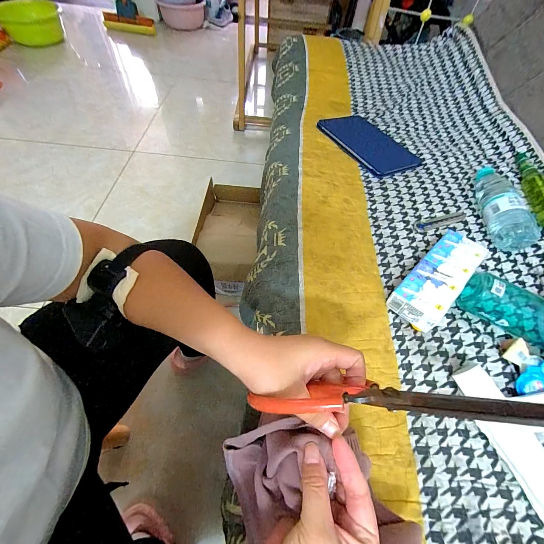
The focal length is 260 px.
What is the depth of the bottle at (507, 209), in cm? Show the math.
Edges: (480, 168), (523, 250)
Real size ≈ 19.3 cm
Apparent size = √((523 − 480)² + (250 − 168)²) = 93 px
Depth = focal length × real size ÷ apparent size = 260 × 19.3 ÷ 93 = 54.0 cm
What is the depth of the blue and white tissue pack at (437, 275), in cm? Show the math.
Edges: (466, 237), (405, 322)
Real size ≈ 17.6 cm
Apparent size = √((466 − 405)² + (322 − 237)²) = 105 px
Depth = focal length × real size ÷ apparent size = 260 × 17.6 ÷ 105 = 43.6 cm
